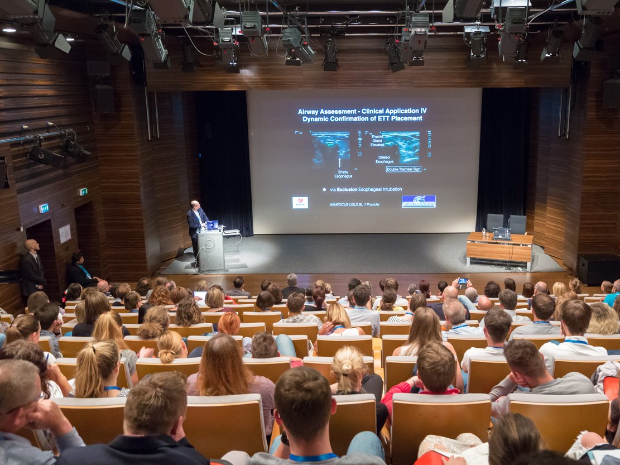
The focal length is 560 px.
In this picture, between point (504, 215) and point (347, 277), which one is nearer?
point (347, 277)

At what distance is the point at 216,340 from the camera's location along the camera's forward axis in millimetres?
3123

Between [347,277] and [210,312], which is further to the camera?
[347,277]

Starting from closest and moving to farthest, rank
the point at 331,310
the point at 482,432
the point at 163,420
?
1. the point at 163,420
2. the point at 482,432
3. the point at 331,310

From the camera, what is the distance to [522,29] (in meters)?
6.63

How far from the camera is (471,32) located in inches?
307

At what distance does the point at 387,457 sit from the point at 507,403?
2.37 feet

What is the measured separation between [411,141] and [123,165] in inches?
255

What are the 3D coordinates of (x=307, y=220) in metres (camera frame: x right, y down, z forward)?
(-0.05, -0.30, 14.27)

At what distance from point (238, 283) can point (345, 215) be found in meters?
5.88

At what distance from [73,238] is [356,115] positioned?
21.8 ft

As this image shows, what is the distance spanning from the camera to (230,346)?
3.11 meters

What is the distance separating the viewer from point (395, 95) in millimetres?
13025

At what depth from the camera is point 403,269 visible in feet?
37.6

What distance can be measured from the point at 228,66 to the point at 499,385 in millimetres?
7764

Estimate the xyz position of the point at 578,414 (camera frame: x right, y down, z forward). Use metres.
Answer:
(1.26, 0.85, 2.56)

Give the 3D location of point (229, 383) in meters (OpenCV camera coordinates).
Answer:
(-0.44, 0.83, 3.18)

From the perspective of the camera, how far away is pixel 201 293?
961 cm

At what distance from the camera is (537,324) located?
460 centimetres

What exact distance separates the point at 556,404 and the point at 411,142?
11.3 metres

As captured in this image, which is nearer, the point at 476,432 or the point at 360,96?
the point at 476,432

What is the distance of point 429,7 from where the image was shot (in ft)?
30.7

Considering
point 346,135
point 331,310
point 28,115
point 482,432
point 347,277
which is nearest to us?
point 482,432
